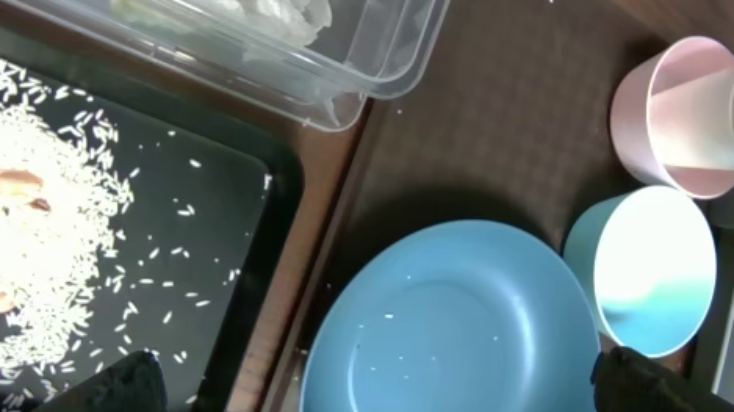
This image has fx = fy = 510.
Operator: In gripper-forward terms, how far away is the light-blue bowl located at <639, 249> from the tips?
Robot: approximately 0.266 m
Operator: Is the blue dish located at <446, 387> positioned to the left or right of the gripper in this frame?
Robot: right
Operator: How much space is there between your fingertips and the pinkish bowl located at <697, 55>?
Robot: approximately 0.406 m
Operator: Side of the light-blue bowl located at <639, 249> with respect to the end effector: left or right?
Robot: right
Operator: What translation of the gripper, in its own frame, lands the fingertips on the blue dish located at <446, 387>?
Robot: 0.047 m right, 0.188 m down, 0.176 m forward
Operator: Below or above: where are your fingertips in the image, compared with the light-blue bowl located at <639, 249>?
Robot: below
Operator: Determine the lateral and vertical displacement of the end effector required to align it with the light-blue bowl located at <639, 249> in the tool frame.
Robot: 0.205 m right, 0.137 m down
